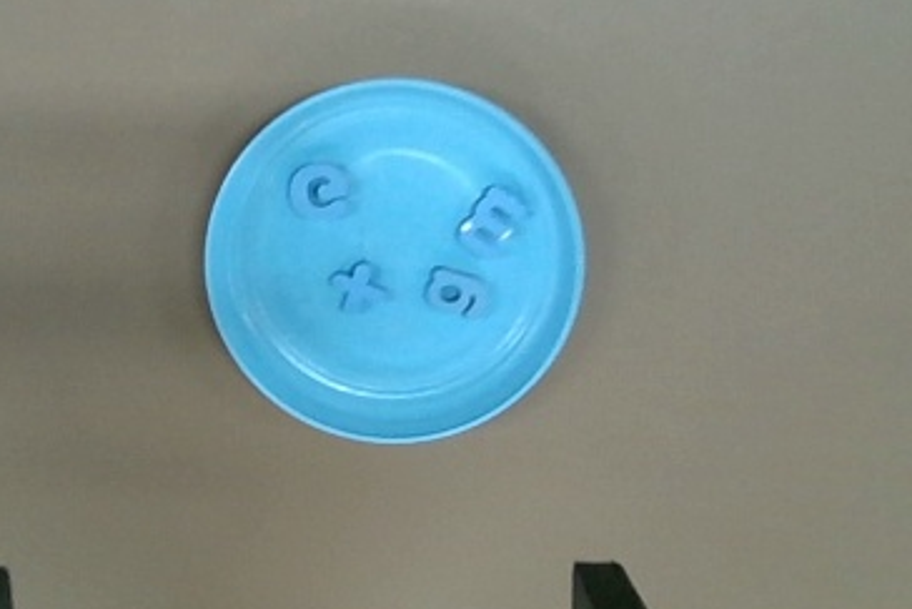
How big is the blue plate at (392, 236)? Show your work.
True size: about 19.7 cm
Opposite edges: (206, 261), (582, 261)
Size in pixels = 582 - 206 = 376 px
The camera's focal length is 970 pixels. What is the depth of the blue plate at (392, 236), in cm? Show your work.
Depth = focal length * true size / size in pixels = 970 * 19.7 / 376 = 50.8 cm
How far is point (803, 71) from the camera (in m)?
0.499
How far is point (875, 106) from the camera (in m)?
0.502
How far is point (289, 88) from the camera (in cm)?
51.2
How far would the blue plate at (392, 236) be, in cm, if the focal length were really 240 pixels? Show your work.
Depth = focal length * true size / size in pixels = 240 * 19.7 / 376 = 12.6 cm
